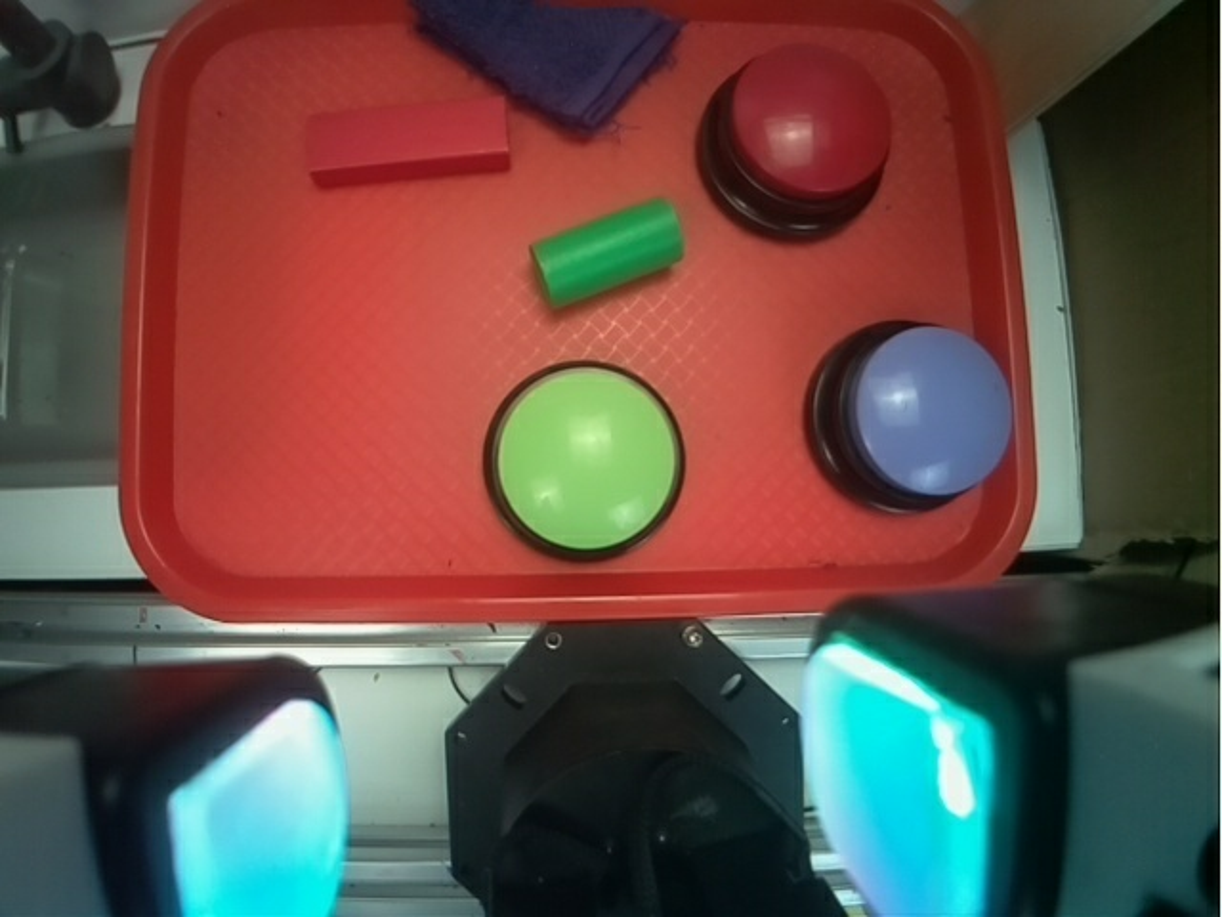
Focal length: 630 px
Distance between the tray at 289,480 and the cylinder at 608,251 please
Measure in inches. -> 6.8
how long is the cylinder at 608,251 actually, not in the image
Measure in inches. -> 2.5
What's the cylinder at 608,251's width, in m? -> 0.028
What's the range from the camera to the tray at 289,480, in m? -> 0.280
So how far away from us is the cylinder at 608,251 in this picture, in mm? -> 262
